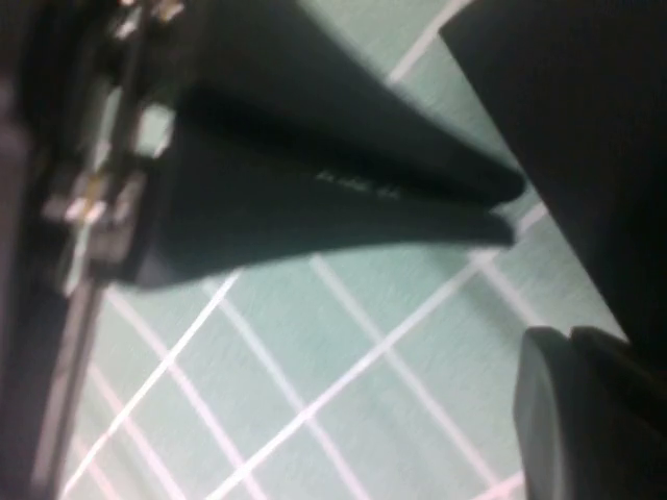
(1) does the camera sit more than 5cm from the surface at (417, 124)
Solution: Yep
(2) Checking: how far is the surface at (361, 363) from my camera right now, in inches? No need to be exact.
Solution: 7in
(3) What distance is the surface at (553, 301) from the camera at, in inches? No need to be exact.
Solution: 6in
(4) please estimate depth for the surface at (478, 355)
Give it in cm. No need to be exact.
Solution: 16cm
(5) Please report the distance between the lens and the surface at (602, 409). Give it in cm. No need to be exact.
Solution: 9cm
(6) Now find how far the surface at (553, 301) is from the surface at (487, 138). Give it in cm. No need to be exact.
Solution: 4cm
